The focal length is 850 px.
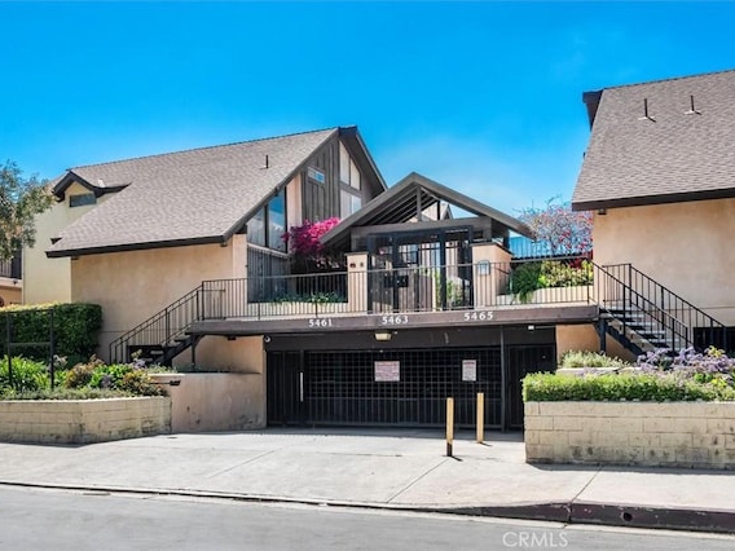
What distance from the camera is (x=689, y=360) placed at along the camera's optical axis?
13.4 meters

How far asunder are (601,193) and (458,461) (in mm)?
7708

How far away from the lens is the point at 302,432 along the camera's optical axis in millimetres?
18935

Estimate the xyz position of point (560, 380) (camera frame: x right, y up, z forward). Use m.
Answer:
(2.90, -1.58, 12.79)

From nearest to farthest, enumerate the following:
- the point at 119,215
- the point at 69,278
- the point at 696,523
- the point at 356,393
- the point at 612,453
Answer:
1. the point at 696,523
2. the point at 612,453
3. the point at 356,393
4. the point at 119,215
5. the point at 69,278

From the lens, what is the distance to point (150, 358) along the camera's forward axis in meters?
21.1

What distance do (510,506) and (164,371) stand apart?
11.0 meters

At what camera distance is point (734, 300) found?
57.6 feet

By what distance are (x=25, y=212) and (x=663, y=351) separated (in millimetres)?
16033

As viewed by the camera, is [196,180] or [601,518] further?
[196,180]

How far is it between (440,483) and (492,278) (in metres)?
9.83

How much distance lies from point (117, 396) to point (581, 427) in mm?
9223

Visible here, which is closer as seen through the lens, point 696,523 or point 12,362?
point 696,523

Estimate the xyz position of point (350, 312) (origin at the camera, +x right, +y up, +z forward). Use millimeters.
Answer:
(-444, -936, 21605)

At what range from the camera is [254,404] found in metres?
21.3

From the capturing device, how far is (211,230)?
21.7 meters

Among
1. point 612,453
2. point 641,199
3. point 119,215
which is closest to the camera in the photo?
point 612,453

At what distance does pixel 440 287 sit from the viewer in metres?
21.4

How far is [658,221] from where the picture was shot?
18306 millimetres

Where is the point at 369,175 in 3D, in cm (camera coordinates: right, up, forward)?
(7, 367, 3118)

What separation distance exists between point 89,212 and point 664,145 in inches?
672

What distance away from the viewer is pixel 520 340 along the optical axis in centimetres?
1947

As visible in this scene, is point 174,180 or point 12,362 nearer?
point 12,362
